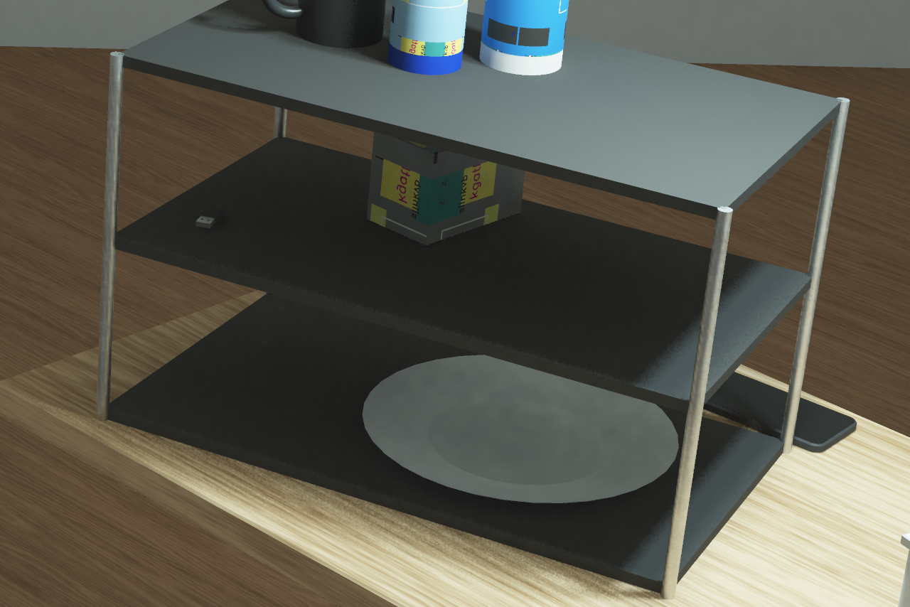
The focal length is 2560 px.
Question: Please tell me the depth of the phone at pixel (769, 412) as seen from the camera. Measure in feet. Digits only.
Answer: 7.1

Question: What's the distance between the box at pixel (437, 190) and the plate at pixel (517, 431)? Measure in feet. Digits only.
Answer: 0.7

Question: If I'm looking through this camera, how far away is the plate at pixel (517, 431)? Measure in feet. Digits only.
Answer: 6.8

